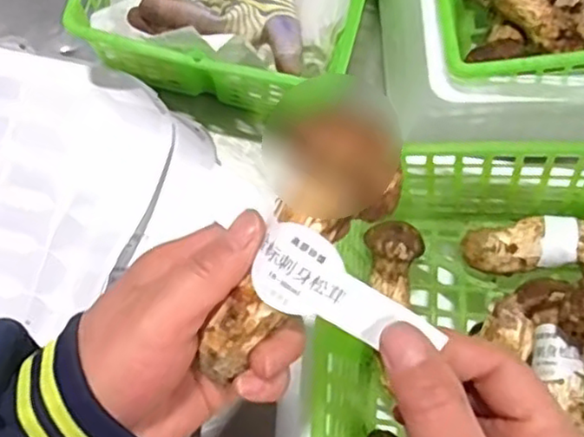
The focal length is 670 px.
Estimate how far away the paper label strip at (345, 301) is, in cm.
25.5
